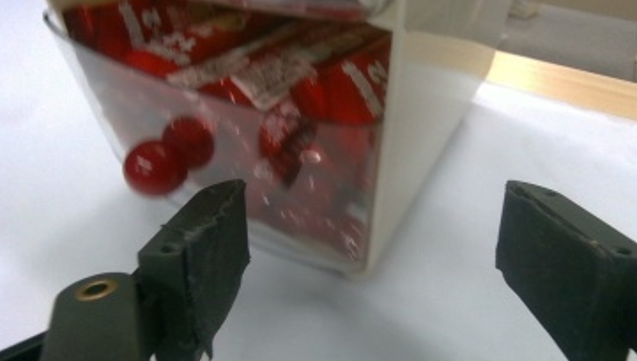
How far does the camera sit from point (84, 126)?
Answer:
Around 0.222m.
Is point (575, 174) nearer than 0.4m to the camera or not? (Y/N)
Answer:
Y
